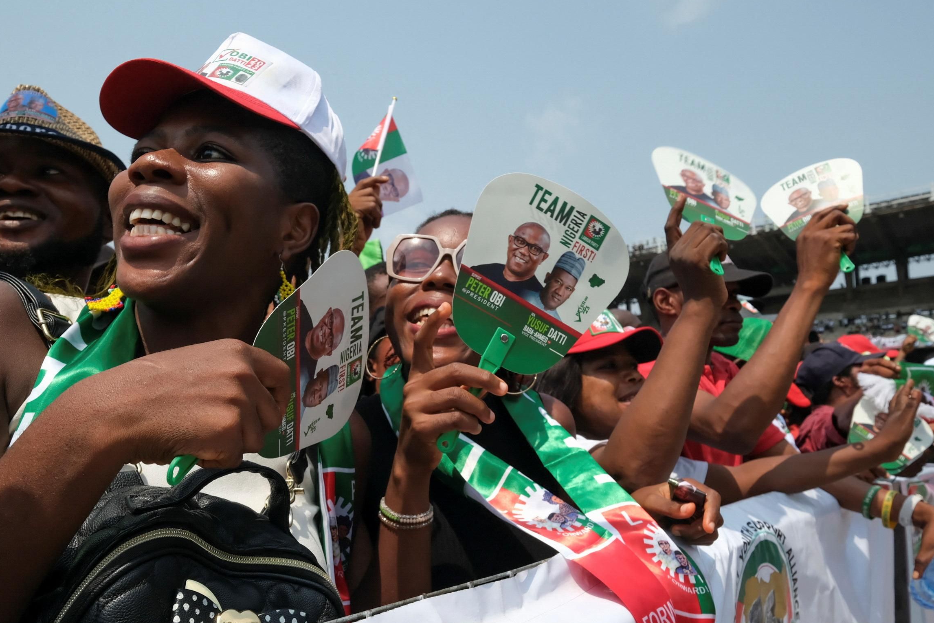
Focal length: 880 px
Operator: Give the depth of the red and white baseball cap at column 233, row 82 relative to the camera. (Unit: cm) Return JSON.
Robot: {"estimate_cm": 97.9}
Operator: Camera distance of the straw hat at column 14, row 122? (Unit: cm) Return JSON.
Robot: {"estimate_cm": 116.0}
